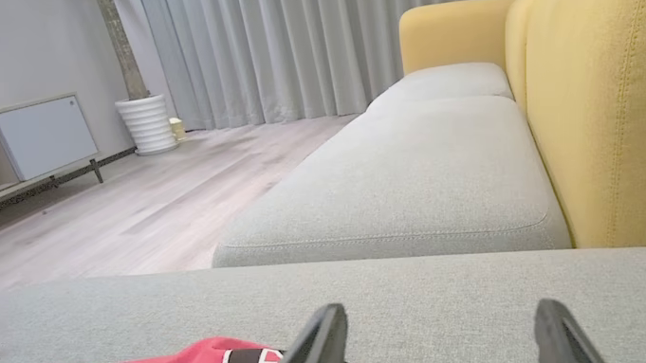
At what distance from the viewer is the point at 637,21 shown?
1.591ft

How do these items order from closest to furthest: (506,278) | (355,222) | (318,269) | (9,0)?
(506,278) → (318,269) → (355,222) → (9,0)

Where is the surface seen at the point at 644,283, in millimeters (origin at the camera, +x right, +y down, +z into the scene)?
(277, 83, 352)

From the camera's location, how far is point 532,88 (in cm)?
124.8

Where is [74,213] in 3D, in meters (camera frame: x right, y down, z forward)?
(-1.168, 0.176, 2.559)

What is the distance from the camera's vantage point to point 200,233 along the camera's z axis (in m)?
1.930

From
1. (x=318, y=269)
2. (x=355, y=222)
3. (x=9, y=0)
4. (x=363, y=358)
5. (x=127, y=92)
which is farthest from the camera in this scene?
(x=127, y=92)

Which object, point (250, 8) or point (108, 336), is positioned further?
point (250, 8)

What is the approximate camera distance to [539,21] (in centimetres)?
121.1

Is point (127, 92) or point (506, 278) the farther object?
point (127, 92)

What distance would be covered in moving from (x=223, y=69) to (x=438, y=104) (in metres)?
3.114

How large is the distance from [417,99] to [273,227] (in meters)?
1.114

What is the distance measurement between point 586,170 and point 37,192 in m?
3.273

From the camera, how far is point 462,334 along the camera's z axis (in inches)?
13.22

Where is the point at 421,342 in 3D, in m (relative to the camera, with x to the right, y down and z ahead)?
(0.073, 0.122, 0.338)

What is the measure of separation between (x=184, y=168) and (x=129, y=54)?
1065 mm

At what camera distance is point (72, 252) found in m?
1.994

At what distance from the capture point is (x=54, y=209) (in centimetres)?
270.8

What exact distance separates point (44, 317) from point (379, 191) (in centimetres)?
47.3

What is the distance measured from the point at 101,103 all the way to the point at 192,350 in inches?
147.43

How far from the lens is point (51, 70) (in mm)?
3414

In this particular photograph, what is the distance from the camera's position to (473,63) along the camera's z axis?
2.769 metres

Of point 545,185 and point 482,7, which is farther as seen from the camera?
point 482,7
